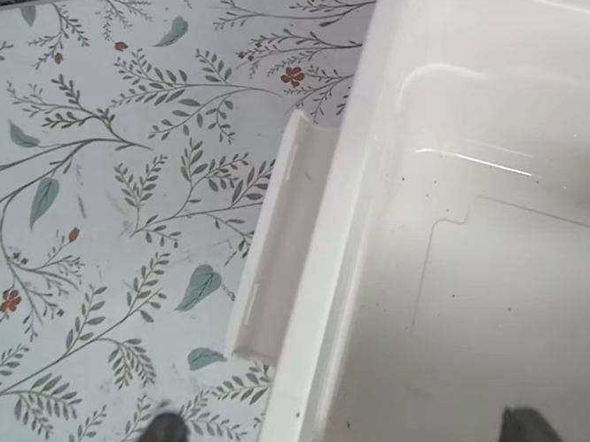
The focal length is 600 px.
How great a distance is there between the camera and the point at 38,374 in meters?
0.395

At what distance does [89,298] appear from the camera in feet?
1.309

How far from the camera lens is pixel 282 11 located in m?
0.417

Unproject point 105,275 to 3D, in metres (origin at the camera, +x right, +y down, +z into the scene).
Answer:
(-0.117, 0.028, 0.400)

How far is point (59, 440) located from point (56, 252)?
4.03 inches

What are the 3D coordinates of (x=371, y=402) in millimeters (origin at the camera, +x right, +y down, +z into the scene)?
(47, 97, 373)

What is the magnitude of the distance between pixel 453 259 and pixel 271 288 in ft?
0.584

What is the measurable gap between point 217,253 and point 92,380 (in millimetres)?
98

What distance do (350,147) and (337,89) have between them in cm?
19.5

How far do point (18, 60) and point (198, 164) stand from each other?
149mm

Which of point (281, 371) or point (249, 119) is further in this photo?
point (249, 119)

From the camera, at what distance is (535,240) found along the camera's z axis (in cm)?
37.6

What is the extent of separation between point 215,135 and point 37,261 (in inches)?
5.16

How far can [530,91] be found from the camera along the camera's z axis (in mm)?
290

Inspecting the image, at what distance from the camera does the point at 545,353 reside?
1.202ft

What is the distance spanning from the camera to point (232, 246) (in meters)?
0.396

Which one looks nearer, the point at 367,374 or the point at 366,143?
the point at 366,143

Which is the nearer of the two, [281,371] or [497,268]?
[281,371]

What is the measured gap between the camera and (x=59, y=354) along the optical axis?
15.57 inches

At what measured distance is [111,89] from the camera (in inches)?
16.49

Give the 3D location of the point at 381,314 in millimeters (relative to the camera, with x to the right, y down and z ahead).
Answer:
(54, 51, 379)

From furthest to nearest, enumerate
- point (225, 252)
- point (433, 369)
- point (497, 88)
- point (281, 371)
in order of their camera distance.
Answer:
point (225, 252) > point (433, 369) > point (497, 88) > point (281, 371)

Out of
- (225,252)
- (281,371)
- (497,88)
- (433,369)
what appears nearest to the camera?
(281,371)
